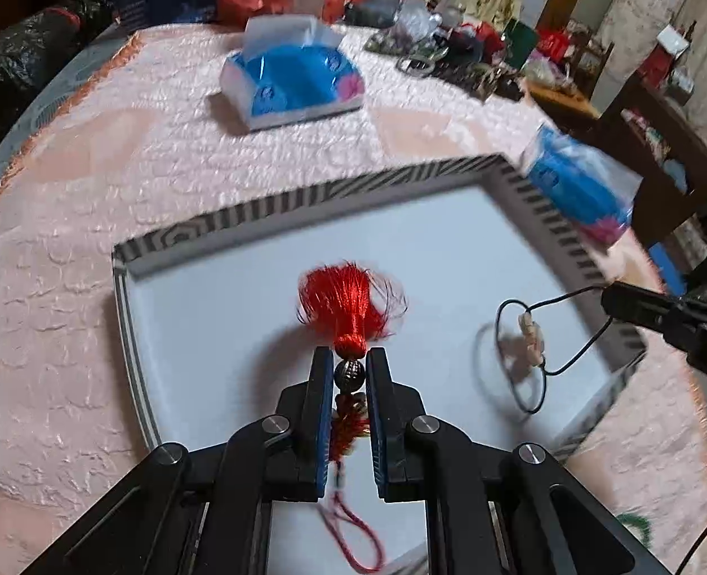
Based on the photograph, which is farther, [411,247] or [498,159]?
[498,159]

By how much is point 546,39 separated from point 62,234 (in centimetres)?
358.5

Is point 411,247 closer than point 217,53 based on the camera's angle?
Yes

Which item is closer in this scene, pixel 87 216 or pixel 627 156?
pixel 87 216

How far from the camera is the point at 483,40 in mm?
426

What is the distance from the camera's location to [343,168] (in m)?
0.291

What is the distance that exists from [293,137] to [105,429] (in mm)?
283

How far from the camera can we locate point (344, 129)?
1.060 feet

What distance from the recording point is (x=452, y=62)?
441mm

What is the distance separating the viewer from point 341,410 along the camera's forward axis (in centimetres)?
11.9

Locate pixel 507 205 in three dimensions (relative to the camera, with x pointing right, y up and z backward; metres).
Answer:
(0.148, 0.077, -0.303)

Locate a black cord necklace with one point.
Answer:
[531,337]

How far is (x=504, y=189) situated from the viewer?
302 mm

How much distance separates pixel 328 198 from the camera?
0.765ft

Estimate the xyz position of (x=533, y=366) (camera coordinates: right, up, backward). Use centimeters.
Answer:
(13.0, -5.7, -22.2)

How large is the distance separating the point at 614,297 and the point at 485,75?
0.433 metres

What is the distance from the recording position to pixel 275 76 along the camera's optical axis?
280mm

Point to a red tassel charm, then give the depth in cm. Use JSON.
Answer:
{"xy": [346, 303], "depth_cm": 13.4}

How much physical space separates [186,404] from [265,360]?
0.053 meters
